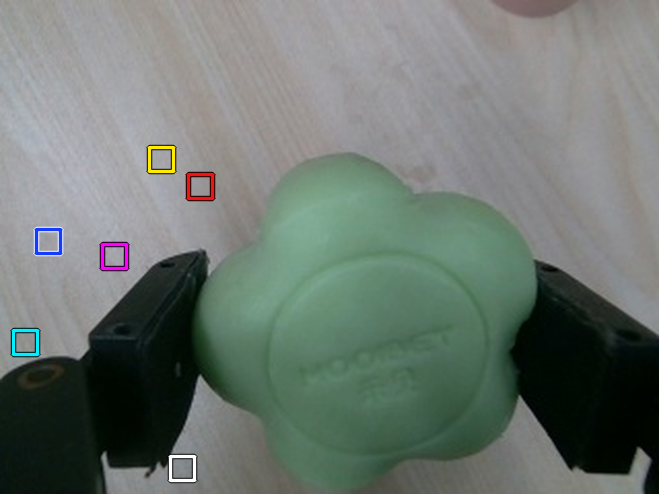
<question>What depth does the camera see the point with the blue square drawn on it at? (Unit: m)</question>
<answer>0.138 metres</answer>
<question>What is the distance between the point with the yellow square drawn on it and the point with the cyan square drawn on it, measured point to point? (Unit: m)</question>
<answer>0.072 metres</answer>
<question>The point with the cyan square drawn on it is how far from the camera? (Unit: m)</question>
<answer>0.136 metres</answer>
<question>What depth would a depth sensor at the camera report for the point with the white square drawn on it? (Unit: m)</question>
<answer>0.139 metres</answer>
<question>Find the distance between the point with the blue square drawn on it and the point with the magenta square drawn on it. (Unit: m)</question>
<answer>0.021 metres</answer>
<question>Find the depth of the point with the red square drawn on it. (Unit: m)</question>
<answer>0.142 metres</answer>
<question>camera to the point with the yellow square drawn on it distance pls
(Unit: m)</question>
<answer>0.142 metres</answer>
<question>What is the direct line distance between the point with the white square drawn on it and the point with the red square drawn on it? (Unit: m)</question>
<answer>0.090 metres</answer>
